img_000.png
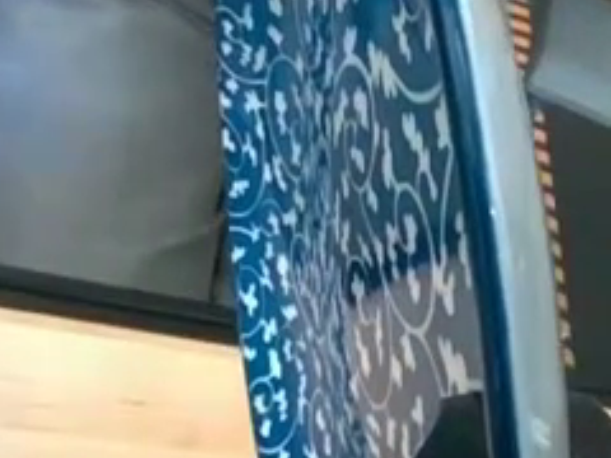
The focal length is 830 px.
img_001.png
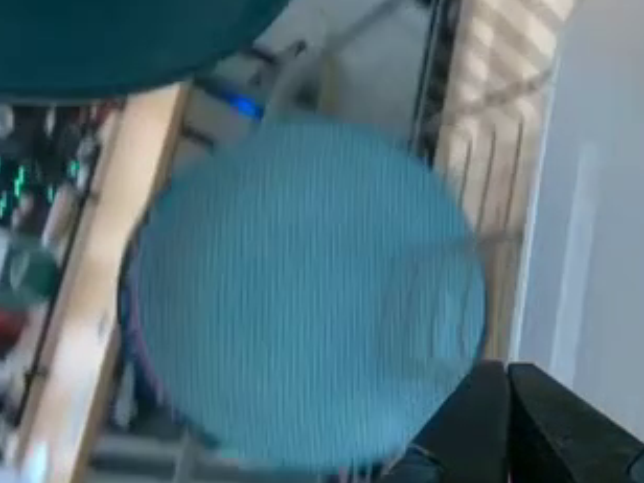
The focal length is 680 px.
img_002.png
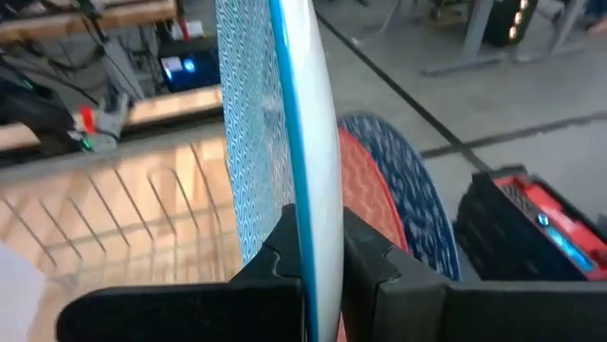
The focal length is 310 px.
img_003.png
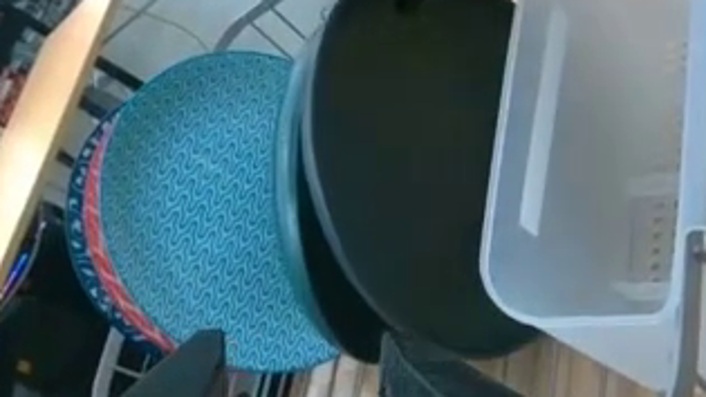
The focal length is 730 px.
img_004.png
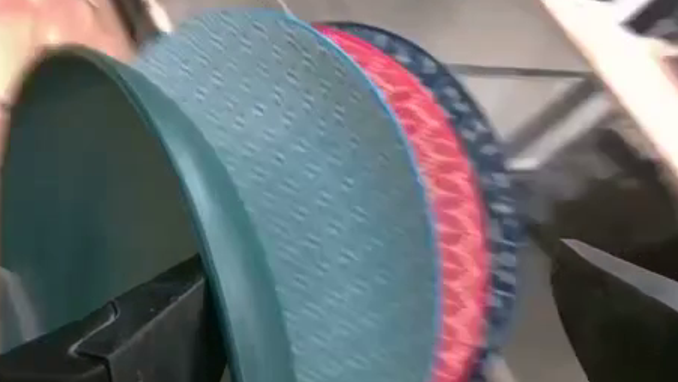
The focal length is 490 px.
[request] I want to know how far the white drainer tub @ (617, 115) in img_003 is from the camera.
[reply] about 0.329 m
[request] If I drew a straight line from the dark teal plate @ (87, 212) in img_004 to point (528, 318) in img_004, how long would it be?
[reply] about 1.819 m
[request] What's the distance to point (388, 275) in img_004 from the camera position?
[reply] about 0.171 m
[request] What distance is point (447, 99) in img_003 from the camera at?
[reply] about 0.361 m
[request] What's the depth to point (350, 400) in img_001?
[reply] about 0.408 m
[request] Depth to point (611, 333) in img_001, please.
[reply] about 0.218 m
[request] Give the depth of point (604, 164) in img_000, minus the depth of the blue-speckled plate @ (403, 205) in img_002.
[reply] 1.195 m
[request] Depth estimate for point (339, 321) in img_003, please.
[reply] about 0.336 m
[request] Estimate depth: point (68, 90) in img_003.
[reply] about 1.855 m
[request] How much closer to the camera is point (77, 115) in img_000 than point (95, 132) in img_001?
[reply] 2.047 m
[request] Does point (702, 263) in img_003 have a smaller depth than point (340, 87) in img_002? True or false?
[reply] true
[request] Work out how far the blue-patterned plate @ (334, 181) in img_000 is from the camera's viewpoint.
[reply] about 0.143 m
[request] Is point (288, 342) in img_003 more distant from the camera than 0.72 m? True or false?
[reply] false
